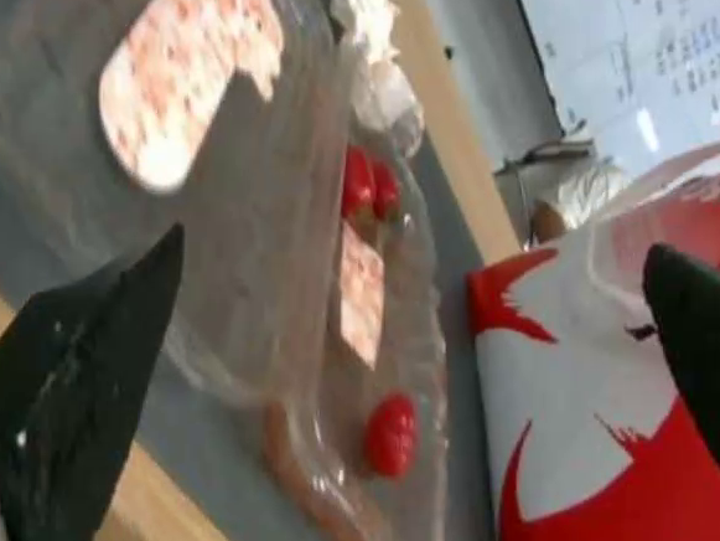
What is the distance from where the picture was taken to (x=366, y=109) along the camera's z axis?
0.37m

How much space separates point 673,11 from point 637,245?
275.1 centimetres

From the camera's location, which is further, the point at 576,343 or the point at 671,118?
the point at 671,118

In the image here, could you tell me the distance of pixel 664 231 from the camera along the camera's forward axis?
0.38 meters

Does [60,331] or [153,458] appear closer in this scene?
[60,331]

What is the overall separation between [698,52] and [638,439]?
2.89 meters

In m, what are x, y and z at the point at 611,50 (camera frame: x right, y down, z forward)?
(1.273, -0.835, 3.010)

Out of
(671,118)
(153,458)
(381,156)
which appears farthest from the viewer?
(671,118)

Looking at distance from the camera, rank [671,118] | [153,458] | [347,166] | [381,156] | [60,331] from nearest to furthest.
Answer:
[60,331], [153,458], [347,166], [381,156], [671,118]

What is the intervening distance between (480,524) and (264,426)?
9.11 inches

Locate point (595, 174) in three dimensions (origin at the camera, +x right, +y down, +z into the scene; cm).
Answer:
(86.2, -26.5, 218.7)

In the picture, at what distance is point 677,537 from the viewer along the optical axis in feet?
1.06

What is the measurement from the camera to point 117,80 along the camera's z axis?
19.0cm

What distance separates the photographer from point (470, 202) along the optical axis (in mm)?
649

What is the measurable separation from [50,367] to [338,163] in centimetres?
21.7

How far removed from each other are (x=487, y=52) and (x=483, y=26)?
4.52 inches

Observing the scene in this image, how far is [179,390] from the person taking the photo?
0.19 meters

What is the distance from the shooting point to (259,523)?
205 mm

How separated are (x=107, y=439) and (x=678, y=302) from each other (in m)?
0.10

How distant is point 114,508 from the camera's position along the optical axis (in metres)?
0.16

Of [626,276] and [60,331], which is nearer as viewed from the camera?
[60,331]

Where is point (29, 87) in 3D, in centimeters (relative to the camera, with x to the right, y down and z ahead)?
(-9.0, -3.8, 16.3)

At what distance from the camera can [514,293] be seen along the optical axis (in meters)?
0.49
